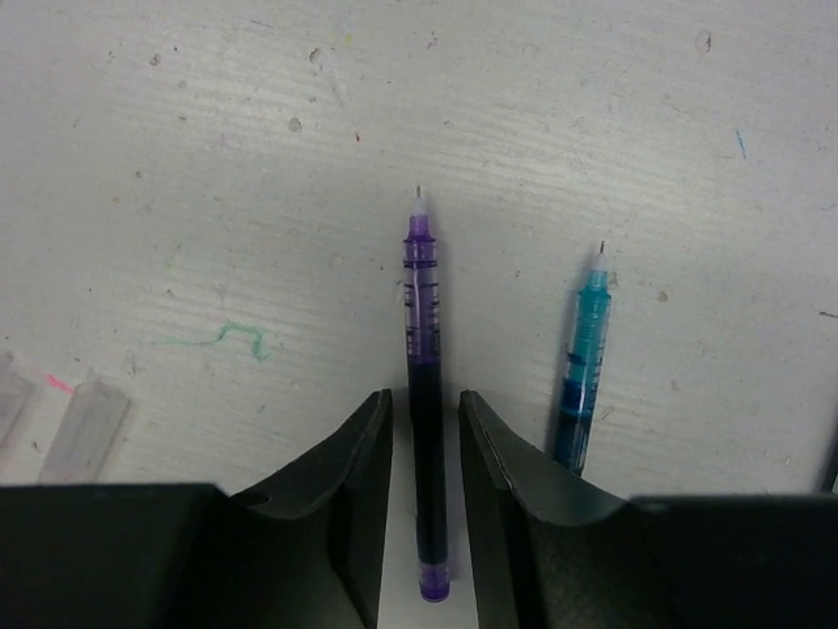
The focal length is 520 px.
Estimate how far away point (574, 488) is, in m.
0.08
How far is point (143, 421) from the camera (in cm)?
15.9
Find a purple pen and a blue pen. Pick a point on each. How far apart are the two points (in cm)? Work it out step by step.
Purple pen: pixel (420, 245), depth ≈ 13.8 cm
Blue pen: pixel (580, 387), depth ≈ 14.1 cm
Gap across the image ≈ 5.8 cm
Depth gap = 14.1 − 13.8 = 0.3 cm
Total distance = √(gap across the image² + depth gap²) = √(5.8² + 0.3²) = 5.8 cm
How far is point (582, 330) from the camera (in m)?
0.14
